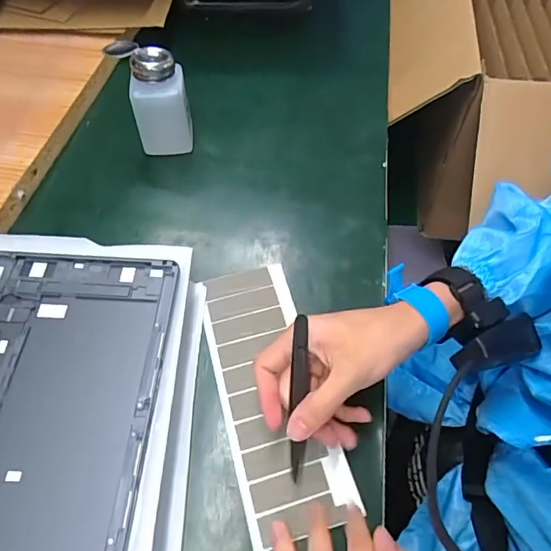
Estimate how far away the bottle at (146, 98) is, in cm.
49.2
